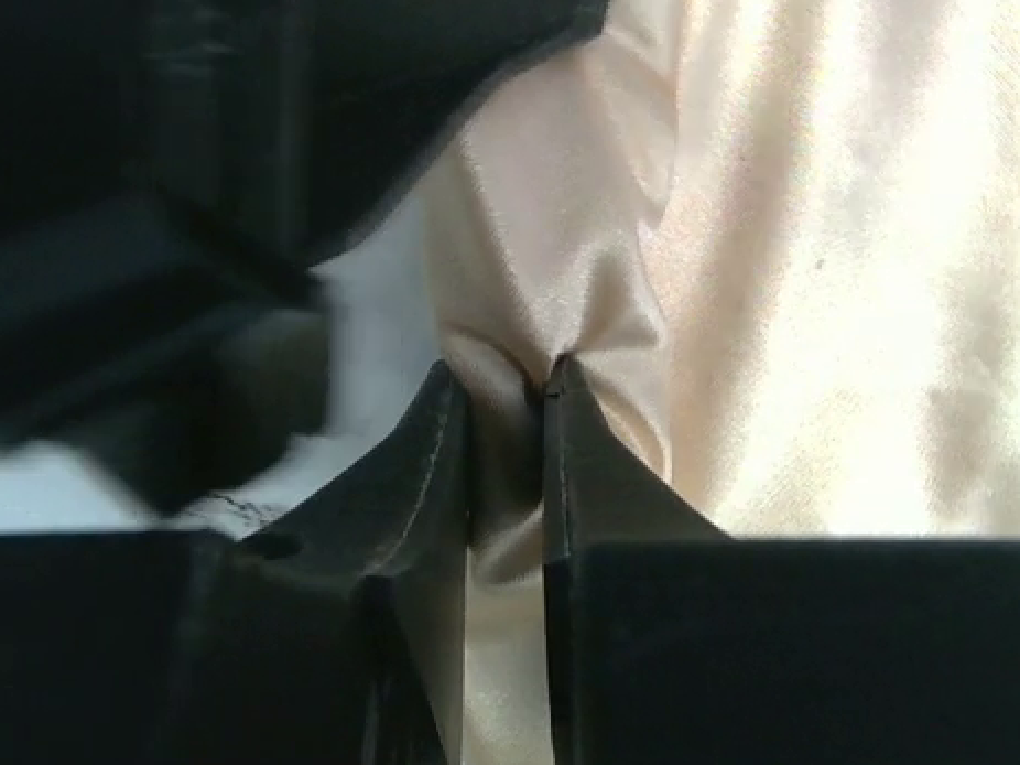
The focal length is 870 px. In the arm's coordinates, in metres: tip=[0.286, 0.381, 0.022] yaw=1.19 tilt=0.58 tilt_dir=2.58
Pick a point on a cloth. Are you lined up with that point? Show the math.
Cloth: at (873, 214)
Spot straight below the gripper: (512, 383)
Error right in the picture ≈ 0.068 m
Error up in the picture ≈ 0.025 m
Picture right, in the arm's axes = (cos(yaw), sin(yaw)) = (cos(1.19), sin(1.19)) = (0.372, 0.928)
Picture up, in the arm's axes = (-sin(yaw), cos(yaw)) = (-0.928, 0.372)
Move = error right × picture right + error up × picture up = 0.068 × (0.372, 0.928) + 0.025 × (-0.928, 0.372) = (0.002, 0.072) m
New position = tip + move = (0.286, 0.381) + (0.002, 0.072) = (0.288, 0.453) m
Length of the move = √(0.002² + 0.072²) = 0.072 m
Lined up (within 0.02 m)? 0.072 ≥ 0.02, so no
